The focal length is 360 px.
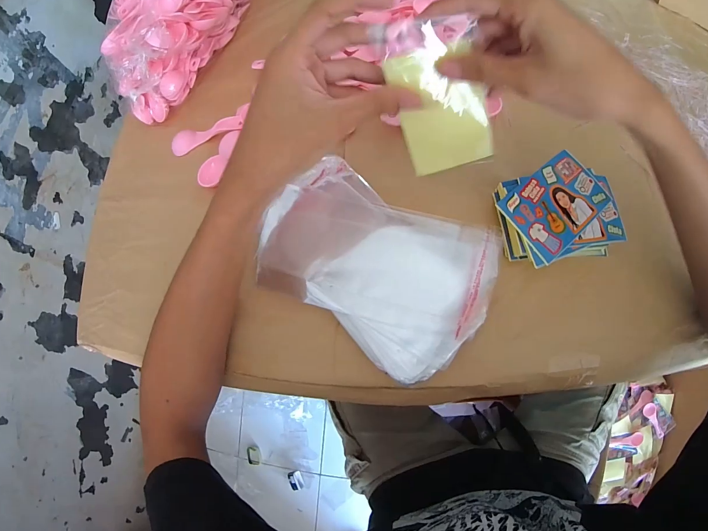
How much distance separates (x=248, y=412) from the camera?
3.609 ft

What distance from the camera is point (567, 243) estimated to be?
23.1cm

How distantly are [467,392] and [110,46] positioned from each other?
533mm

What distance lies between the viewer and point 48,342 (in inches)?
26.77

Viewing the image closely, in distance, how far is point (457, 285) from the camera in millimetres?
252

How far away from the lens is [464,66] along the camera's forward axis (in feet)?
0.608

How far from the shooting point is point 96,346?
0.333 m

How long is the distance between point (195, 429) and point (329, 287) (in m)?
0.170

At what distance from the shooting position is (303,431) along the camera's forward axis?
108.3cm

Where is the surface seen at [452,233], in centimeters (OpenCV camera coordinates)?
(7.5, -2.4, 26.6)

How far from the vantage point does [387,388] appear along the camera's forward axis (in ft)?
0.864

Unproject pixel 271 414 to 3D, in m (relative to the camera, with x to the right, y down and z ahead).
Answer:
(-0.267, 0.493, 1.081)

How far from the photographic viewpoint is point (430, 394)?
0.848 ft

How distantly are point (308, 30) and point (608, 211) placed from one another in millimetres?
256

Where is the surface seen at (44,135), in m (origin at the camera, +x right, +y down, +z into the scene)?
(-0.810, -0.322, 0.624)

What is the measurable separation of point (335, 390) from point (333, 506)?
102.2 cm
